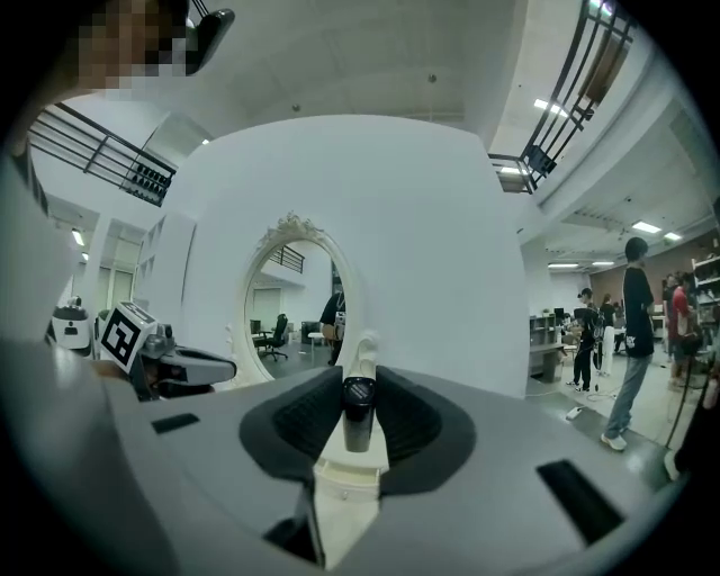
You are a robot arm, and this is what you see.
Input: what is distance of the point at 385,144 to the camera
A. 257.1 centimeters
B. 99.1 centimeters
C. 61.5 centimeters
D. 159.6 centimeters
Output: C. 61.5 centimeters
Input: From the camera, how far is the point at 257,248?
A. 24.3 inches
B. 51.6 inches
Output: A. 24.3 inches
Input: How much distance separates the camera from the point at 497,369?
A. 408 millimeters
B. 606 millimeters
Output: A. 408 millimeters
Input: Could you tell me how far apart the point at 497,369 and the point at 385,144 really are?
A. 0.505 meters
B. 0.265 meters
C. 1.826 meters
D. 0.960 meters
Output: D. 0.960 meters
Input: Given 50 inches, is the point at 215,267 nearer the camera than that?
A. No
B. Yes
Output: B. Yes
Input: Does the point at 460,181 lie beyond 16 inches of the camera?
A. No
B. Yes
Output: B. Yes
